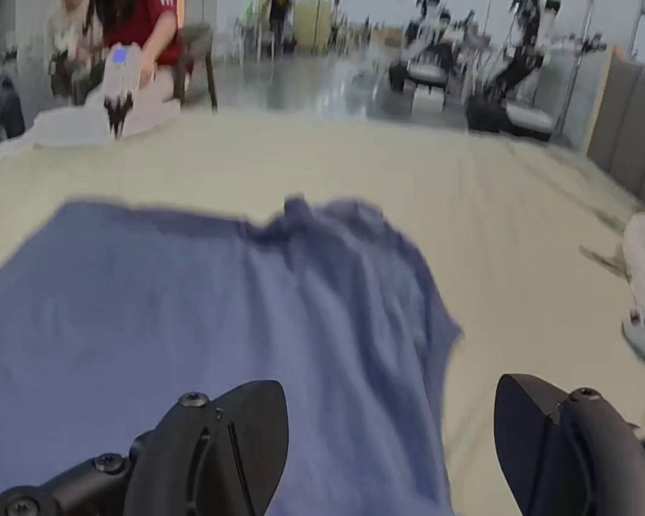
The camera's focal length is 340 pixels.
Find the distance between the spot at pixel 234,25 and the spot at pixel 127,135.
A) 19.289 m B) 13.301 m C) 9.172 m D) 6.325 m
D
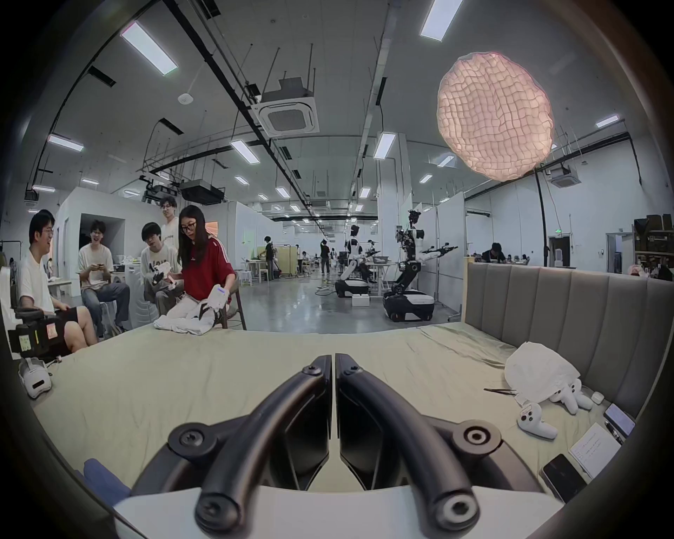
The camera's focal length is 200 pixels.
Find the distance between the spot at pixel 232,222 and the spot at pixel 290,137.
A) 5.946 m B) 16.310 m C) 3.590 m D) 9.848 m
C
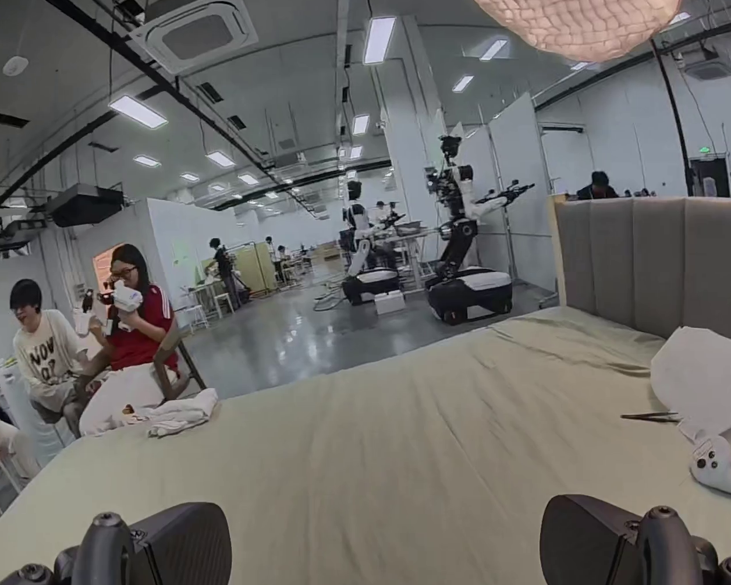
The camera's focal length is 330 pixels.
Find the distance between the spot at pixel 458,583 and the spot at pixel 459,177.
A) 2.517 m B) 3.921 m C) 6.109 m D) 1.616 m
A
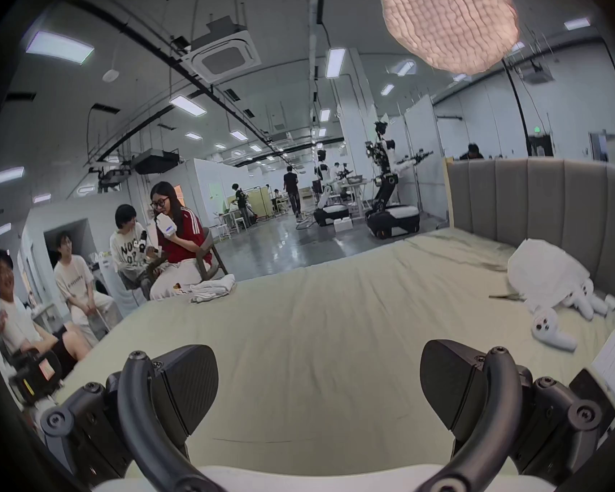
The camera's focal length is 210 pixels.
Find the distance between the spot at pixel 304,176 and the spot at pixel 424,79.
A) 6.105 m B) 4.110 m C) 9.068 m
A
